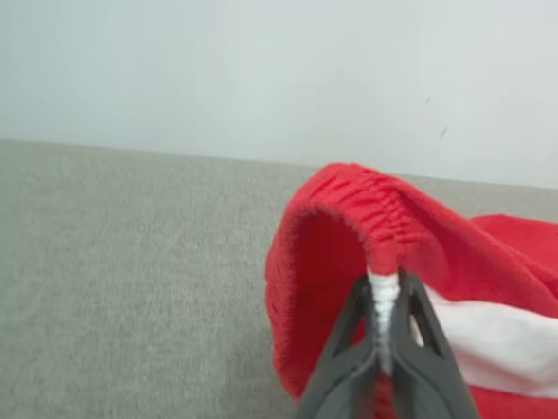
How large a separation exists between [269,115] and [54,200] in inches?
11.43

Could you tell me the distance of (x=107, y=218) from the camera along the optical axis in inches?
10.72

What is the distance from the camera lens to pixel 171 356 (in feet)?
0.626

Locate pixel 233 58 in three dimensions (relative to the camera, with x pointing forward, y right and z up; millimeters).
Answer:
(503, -44, 153)

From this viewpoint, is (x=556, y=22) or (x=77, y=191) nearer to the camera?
(x=77, y=191)

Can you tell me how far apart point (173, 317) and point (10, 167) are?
0.177m

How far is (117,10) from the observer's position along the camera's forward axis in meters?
0.476

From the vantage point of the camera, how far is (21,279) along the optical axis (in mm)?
223

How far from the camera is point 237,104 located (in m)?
0.525

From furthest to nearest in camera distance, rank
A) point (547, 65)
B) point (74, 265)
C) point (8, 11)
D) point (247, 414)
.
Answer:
1. point (547, 65)
2. point (8, 11)
3. point (74, 265)
4. point (247, 414)

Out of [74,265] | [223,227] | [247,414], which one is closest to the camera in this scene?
[247,414]

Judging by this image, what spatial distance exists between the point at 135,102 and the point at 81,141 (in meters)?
0.069

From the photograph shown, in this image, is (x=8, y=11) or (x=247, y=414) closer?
(x=247, y=414)

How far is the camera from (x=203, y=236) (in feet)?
0.871

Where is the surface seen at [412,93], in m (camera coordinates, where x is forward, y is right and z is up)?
(0.536, 0.155, 0.136)

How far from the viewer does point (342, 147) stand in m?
0.558

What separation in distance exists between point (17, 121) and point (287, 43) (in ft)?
0.905

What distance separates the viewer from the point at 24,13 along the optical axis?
0.470 m

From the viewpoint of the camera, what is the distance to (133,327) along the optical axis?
20.3 cm

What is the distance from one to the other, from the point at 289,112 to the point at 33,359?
0.397 meters

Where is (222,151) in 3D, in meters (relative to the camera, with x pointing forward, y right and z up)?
(0.545, -0.061, 0.063)

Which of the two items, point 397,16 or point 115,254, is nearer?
point 115,254

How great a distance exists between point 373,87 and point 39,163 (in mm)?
343
